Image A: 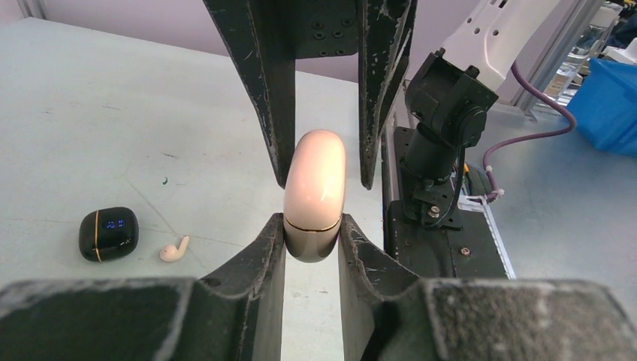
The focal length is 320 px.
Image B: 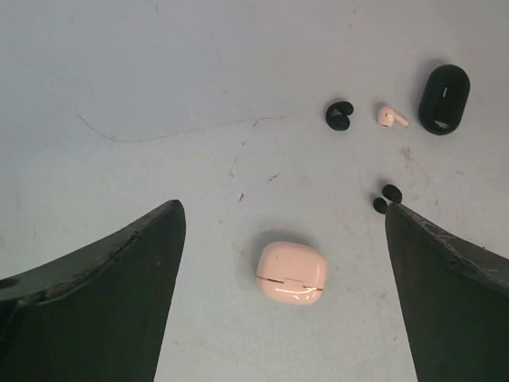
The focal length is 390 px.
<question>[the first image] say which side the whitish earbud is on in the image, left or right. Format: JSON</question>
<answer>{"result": "left"}</answer>
